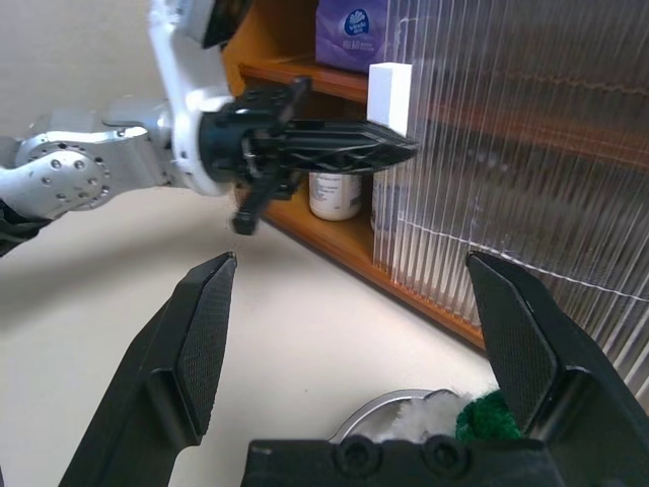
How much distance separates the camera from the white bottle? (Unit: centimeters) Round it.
approx. 40cm

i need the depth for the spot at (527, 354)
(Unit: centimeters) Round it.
approx. 8cm

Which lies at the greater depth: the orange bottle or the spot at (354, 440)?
not in frame

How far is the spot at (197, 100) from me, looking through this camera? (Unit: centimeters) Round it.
approx. 22cm

